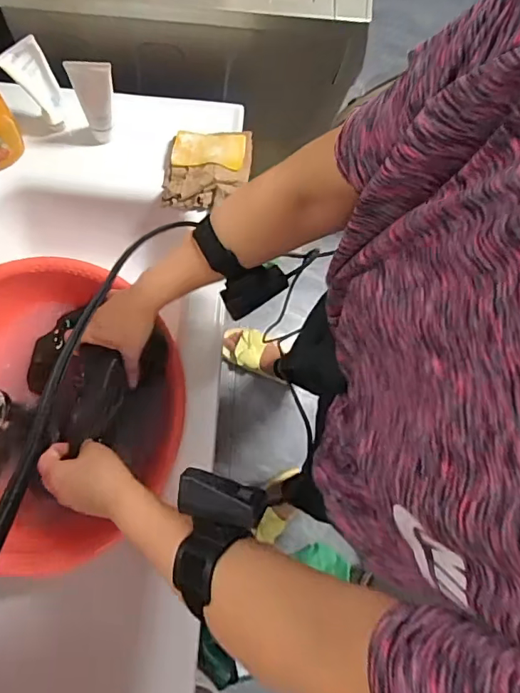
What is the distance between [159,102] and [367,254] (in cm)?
50.4

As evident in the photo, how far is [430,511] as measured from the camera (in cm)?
33.7

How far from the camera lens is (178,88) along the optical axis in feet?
2.413

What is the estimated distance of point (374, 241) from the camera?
0.356m

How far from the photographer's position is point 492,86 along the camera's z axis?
0.239 m

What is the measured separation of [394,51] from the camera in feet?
5.846

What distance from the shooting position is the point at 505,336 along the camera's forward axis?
0.277 metres

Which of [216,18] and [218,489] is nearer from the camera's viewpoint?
[218,489]

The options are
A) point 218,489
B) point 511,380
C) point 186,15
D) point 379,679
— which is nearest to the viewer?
point 511,380

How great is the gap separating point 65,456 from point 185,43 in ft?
2.004

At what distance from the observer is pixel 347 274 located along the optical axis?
406 millimetres

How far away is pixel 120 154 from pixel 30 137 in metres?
0.144

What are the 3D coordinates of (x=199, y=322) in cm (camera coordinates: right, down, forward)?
(-8.6, -4.1, 61.9)

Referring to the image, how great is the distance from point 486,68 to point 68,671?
0.722 m

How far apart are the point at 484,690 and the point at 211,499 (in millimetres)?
204

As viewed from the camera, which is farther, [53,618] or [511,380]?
[53,618]

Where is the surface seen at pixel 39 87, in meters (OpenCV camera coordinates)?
(-0.314, -0.370, 0.565)

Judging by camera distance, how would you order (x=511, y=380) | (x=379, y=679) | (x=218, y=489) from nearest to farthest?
(x=511, y=380) → (x=379, y=679) → (x=218, y=489)

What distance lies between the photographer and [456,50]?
0.842ft

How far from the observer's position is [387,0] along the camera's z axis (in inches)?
64.66

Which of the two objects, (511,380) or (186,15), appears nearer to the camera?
(511,380)

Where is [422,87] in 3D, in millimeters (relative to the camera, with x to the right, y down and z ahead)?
(97, -163, 285)

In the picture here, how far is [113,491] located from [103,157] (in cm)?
48.5
